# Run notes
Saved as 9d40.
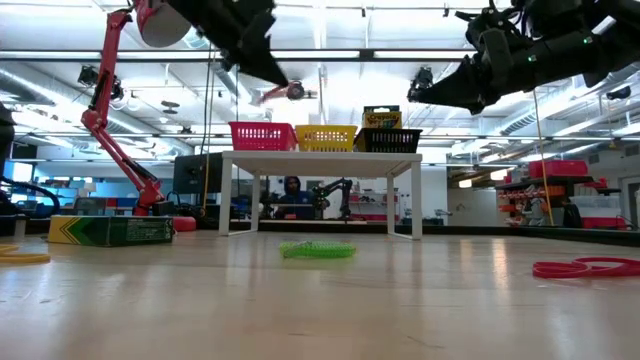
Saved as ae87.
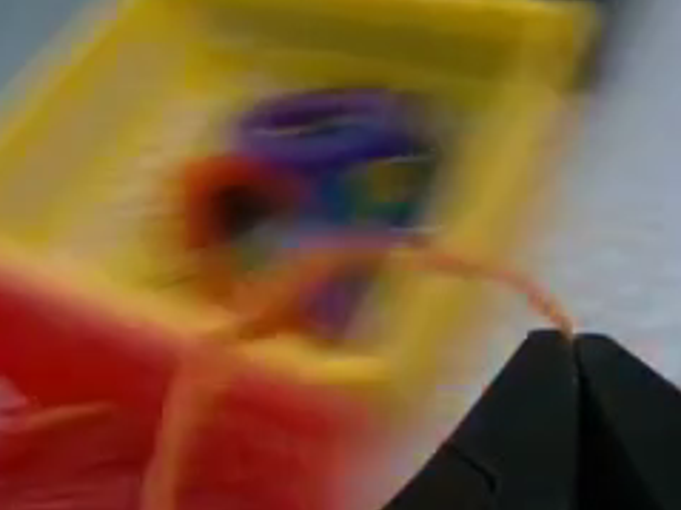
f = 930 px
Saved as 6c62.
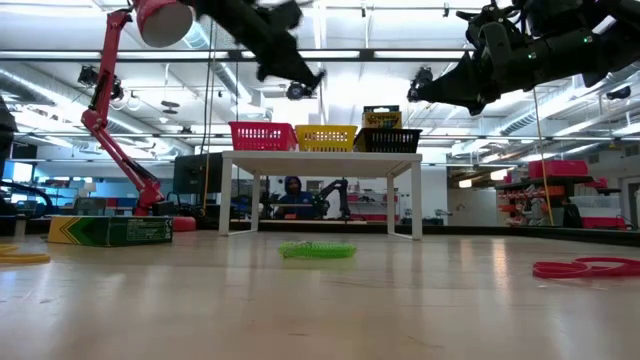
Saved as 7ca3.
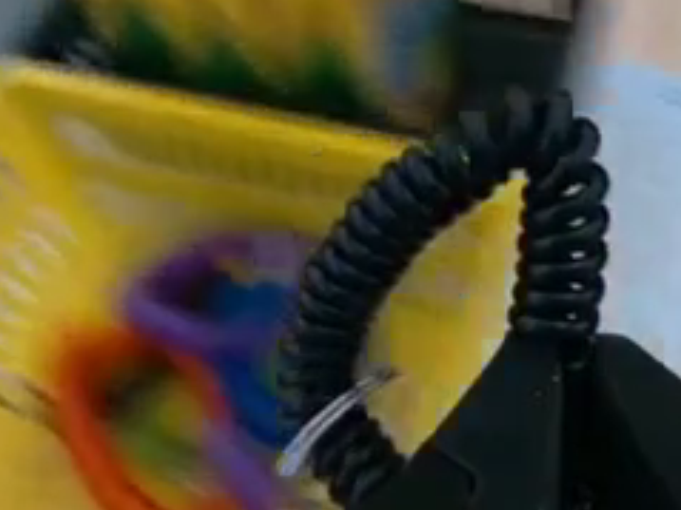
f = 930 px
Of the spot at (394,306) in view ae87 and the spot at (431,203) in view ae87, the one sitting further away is the spot at (431,203) in view ae87.
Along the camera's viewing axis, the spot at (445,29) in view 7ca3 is 0.28 m out.
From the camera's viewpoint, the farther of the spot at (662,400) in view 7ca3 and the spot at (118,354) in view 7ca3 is the spot at (118,354) in view 7ca3.
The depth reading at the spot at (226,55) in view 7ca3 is 0.26 m.
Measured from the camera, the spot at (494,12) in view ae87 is 0.23 m away.
